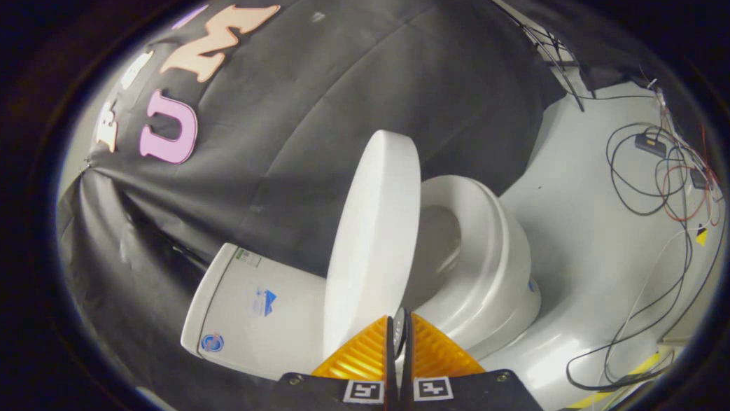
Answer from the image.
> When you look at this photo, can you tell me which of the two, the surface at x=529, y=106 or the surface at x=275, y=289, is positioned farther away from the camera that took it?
the surface at x=529, y=106
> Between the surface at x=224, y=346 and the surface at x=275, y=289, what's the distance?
20.9 cm
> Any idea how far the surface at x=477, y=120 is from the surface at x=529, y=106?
24.6 cm
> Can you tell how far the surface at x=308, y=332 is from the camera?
41.5 cm
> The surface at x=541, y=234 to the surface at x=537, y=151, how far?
40.6 cm
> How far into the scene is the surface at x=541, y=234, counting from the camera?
53.0 cm
